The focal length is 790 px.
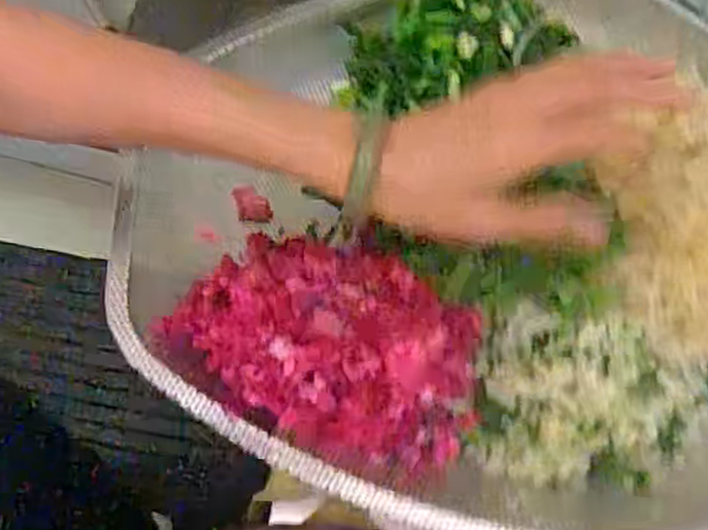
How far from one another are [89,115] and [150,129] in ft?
0.111

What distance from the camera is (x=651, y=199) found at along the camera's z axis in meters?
0.504

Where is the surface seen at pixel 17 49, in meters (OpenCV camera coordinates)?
(-0.171, -0.109, 0.382)

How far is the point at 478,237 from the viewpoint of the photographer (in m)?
0.424

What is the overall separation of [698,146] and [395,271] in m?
0.209

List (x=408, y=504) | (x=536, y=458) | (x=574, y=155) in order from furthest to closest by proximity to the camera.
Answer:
1. (x=536, y=458)
2. (x=408, y=504)
3. (x=574, y=155)

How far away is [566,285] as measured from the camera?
0.474 meters

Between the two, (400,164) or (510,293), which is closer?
(400,164)

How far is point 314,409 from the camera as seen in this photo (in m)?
0.458

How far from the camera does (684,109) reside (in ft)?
1.306

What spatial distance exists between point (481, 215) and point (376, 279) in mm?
96

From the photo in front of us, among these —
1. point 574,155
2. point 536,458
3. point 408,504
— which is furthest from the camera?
point 536,458

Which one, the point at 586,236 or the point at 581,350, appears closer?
the point at 586,236

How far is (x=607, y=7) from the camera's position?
0.582 metres

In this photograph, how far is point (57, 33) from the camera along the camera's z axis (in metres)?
0.386

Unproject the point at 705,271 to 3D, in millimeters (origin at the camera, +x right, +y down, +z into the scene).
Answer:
(209, 3, 495)

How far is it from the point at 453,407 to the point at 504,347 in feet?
0.155

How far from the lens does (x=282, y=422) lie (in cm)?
45.9

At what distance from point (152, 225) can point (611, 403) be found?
309 millimetres

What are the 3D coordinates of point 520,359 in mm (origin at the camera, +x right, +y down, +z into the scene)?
(98, 56, 484)

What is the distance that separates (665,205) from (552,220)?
0.442 ft

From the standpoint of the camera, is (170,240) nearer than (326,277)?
No

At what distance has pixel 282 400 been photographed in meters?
0.457
